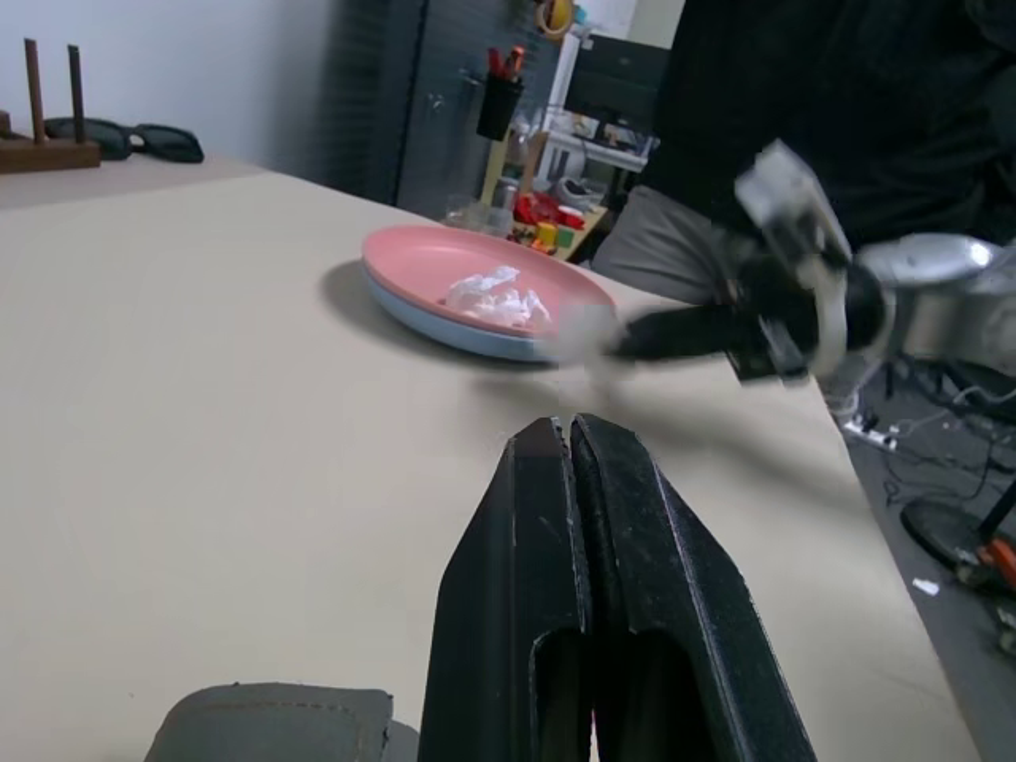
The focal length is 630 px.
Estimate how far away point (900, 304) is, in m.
0.33
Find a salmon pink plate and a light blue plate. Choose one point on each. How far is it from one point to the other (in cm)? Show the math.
Salmon pink plate: at (432, 308), depth ≈ 37.8 cm
Light blue plate: at (464, 337), depth ≈ 38.4 cm
Offset in the image plane ≈ 2.5 cm
Depth offset = 38.4 - 37.8 = 0.6 cm
Distance = √(offset in the image plane² + depth offset²) = √(2.5² + 0.6²) = 2.6 cm
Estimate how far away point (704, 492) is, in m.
0.33
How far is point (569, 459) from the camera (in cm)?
8.0
